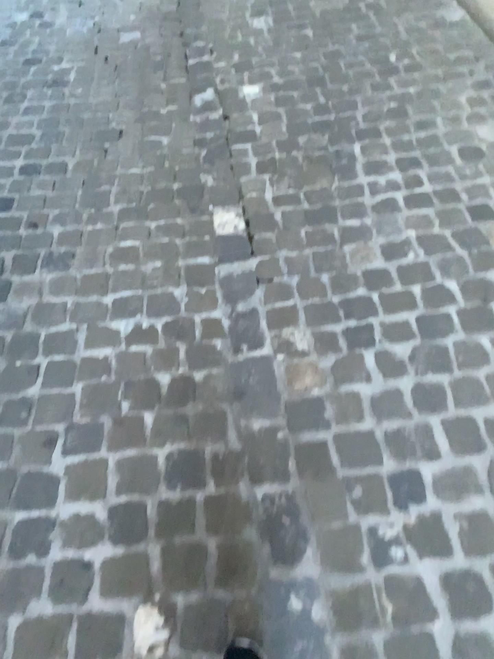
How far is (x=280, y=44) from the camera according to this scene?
264cm

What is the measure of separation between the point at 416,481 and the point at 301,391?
35cm

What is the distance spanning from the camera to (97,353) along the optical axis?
148 cm

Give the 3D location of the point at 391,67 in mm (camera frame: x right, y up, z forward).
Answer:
(641, 1128, 2389)

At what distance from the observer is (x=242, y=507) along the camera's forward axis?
119 centimetres

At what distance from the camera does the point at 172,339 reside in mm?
1505

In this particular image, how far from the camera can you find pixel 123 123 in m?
2.28

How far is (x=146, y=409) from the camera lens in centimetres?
136

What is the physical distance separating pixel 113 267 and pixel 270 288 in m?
0.50

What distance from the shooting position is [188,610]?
1.06 meters

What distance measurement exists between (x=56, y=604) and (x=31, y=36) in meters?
2.82

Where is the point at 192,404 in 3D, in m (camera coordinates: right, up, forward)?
(-0.13, -0.21, 1.37)

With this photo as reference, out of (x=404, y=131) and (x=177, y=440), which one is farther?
(x=404, y=131)

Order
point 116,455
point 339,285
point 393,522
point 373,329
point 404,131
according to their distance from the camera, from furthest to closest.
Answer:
point 404,131 > point 339,285 > point 373,329 > point 116,455 > point 393,522

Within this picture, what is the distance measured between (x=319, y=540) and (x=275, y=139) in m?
1.54

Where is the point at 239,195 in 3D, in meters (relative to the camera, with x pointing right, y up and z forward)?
(-0.02, 0.45, 1.91)

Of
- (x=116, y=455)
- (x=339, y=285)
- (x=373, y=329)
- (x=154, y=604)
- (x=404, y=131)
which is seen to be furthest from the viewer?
(x=404, y=131)

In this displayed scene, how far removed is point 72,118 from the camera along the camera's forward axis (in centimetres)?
232

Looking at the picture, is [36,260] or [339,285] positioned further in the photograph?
[36,260]

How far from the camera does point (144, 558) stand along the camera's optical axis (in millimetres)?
1125

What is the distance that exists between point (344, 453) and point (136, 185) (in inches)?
49.5

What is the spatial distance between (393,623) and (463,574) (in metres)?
0.17

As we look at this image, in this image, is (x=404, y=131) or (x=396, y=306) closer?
(x=396, y=306)
